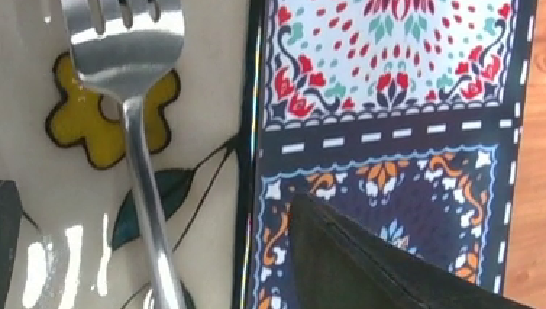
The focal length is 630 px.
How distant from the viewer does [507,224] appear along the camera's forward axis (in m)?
0.265

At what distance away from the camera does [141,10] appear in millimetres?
134

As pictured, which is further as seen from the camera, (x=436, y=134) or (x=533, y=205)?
(x=533, y=205)

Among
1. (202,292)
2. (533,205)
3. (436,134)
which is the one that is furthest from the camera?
(533,205)

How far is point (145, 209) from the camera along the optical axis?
0.522ft

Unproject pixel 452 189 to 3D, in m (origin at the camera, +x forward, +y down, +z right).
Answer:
(0.251, 0.013, 0.065)

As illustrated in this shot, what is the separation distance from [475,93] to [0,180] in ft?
0.572

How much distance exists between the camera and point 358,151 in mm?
221

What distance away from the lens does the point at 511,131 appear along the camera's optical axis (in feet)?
0.838

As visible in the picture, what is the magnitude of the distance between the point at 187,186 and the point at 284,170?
0.045 m

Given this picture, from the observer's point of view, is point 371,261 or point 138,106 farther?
point 138,106

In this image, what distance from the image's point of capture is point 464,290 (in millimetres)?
95

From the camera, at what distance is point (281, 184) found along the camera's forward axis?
204mm

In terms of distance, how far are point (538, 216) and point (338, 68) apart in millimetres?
141

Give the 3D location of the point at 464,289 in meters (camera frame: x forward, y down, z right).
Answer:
(0.097, 0.019, 0.026)

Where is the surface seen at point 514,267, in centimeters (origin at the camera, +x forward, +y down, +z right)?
(29.7, 4.8, 10.2)

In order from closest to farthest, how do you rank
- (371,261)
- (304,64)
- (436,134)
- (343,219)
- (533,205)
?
(371,261) → (343,219) → (304,64) → (436,134) → (533,205)

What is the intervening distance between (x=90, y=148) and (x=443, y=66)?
5.32 inches

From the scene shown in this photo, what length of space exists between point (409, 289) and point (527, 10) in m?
0.183

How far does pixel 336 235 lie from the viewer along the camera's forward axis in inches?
4.56

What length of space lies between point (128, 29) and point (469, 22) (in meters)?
0.143

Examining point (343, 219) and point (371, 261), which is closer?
point (371, 261)

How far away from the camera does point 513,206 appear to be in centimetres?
28.4
